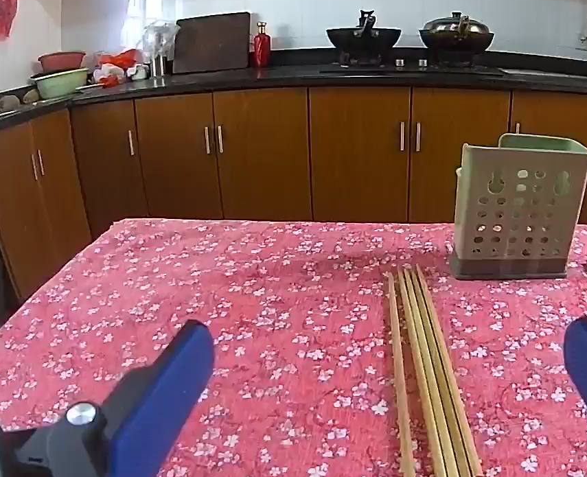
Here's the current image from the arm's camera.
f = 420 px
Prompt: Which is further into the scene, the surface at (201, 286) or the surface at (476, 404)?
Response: The surface at (201, 286)

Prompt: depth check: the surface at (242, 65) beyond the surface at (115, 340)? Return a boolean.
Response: True

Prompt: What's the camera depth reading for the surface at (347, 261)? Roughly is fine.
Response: Around 0.46 metres

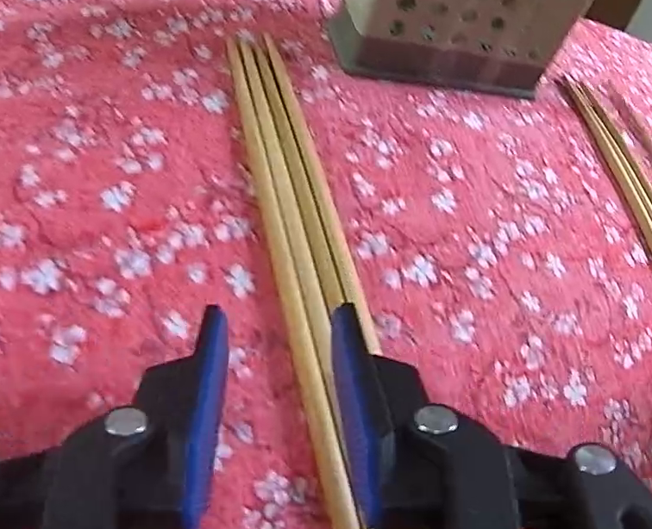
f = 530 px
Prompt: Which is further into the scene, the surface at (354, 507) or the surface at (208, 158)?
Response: The surface at (208, 158)

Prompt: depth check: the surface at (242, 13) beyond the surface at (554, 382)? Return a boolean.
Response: True

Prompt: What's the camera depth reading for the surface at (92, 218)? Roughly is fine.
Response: Around 0.17 metres

